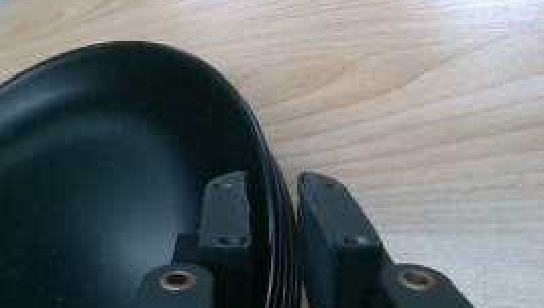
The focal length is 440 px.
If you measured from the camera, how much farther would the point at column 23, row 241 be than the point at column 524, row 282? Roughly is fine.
about 5 cm

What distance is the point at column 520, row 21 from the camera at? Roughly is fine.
about 19 cm

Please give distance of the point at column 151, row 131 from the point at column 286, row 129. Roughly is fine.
about 6 cm

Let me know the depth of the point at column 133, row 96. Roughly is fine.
about 19 cm

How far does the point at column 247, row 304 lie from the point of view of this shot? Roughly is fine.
about 8 cm

